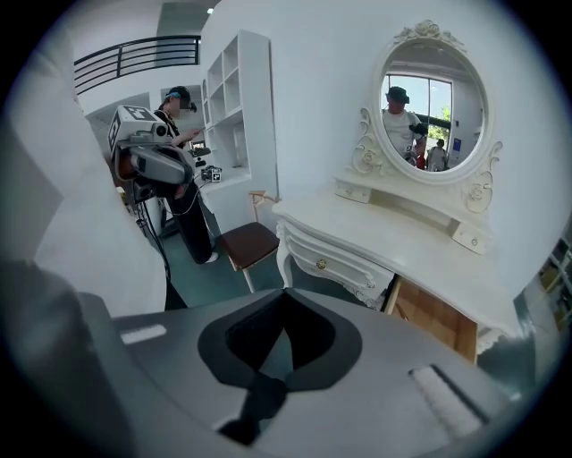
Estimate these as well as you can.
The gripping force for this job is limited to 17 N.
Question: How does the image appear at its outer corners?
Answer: The corners are dark, as is typical of a wide-angle fisheye lens.

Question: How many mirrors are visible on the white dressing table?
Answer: There is one mirror on the dressing table.

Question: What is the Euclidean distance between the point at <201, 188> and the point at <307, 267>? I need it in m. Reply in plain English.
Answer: The distance is about 0.949 m.

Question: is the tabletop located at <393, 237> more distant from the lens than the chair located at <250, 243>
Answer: No.

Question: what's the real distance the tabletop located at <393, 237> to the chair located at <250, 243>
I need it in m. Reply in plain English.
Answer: The distance is about 0.824 m.

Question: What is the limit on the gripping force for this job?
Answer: 17 N

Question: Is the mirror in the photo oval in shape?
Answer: Yes, the mirror is oval.

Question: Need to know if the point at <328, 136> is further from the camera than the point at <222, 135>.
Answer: No.

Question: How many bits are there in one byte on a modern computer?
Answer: Eight bits

